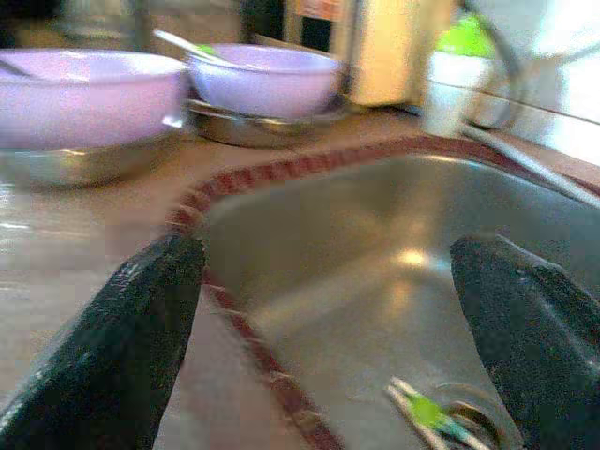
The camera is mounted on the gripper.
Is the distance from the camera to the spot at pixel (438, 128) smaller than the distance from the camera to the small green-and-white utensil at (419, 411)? No.
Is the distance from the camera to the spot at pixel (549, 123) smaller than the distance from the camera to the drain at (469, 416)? No.
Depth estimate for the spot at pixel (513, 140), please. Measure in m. Depth: 0.419 metres.
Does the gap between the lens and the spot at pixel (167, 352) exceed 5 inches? No.
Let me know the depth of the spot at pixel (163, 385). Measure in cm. It's roughly 7.4 centimetres from the lens.
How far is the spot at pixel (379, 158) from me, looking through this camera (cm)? The camera is 37.0 centimetres from the spot at pixel (379, 158).
